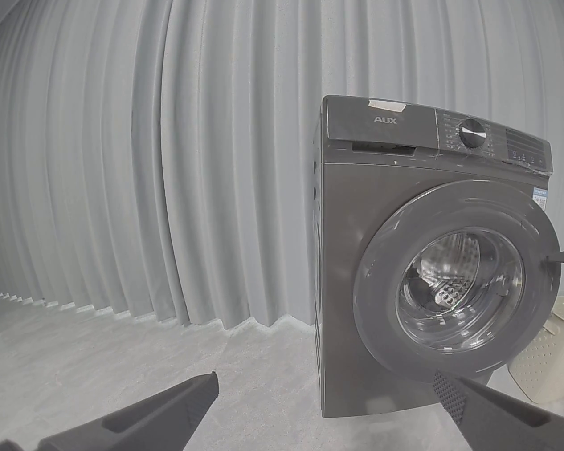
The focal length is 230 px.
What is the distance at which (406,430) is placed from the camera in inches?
17.82

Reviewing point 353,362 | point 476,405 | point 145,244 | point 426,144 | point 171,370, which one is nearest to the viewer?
point 476,405

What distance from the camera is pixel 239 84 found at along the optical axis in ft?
2.92

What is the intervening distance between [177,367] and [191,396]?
997 mm

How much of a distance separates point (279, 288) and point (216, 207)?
0.47 m

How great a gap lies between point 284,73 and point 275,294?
3.191ft

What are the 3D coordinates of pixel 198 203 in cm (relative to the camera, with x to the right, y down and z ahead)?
(-36.7, -10.1, 102.1)

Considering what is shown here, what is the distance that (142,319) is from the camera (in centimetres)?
118.2

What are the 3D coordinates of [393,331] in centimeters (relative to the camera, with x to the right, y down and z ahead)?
(23.8, 22.8, 42.9)

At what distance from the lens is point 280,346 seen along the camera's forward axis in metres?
0.93

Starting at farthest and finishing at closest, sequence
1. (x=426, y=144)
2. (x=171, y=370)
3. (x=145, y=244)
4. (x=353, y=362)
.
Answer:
(x=145, y=244) → (x=171, y=370) → (x=353, y=362) → (x=426, y=144)

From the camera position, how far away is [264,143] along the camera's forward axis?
0.95 m

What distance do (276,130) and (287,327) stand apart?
2.947 ft

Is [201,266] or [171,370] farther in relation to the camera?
[201,266]

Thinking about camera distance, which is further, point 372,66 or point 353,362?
point 372,66

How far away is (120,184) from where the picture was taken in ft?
3.45

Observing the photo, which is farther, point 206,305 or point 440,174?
point 206,305

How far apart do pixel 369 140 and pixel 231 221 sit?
0.77 m

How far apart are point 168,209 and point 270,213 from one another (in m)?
0.45

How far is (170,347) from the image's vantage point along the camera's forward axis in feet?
3.13

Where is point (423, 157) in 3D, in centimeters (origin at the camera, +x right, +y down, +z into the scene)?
(26.0, -13.7, 38.3)

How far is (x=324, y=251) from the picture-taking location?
441 mm

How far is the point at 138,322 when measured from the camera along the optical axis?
3.795 feet
